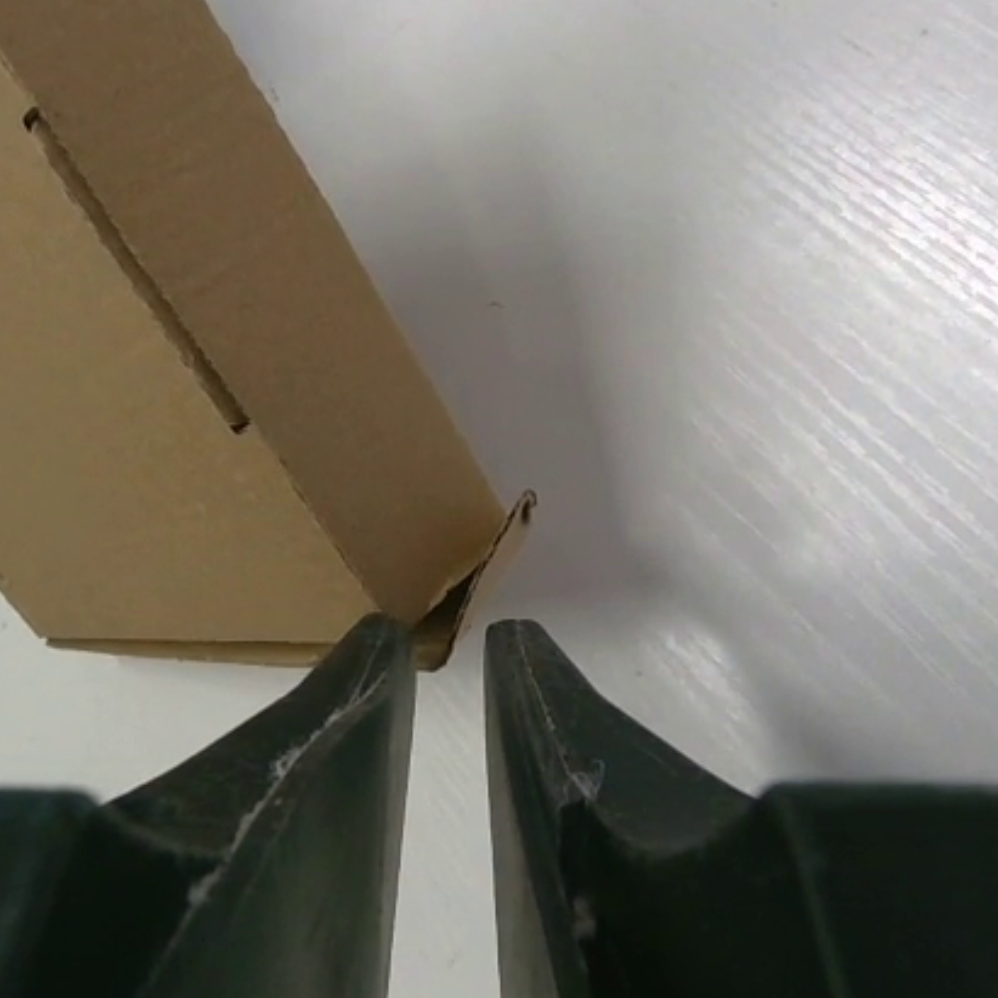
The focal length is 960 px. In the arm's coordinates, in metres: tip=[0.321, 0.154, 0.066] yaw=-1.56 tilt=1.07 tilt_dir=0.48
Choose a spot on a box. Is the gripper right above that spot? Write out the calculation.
Box: at (105, 302)
Going straight down, the gripper lands at: (631, 613)
Offset right in the image ≈ -0.035 m
Offset up in the image ≈ 0.050 m
Image right, in the arm's axes = (cos(yaw), sin(yaw)) = (cos(-1.56), sin(-1.56)) = (0.011, -1.000)
Image up, in the arm's axes = (-sin(yaw), cos(yaw)) = (1.000, 0.011)
Move = offset right · image right + offset up · image up = -0.035 · (0.011, -1.000) + 0.050 · (1.000, 0.011) = (0.050, 0.036) m
New position = tip + move = (0.321, 0.154) + (0.050, 0.036) = (0.371, 0.190) m
Distance to move = √(0.050² + 0.036²) = 0.062 m
Lined up (within 0.02 m)? 0.062 ≥ 0.02, so no
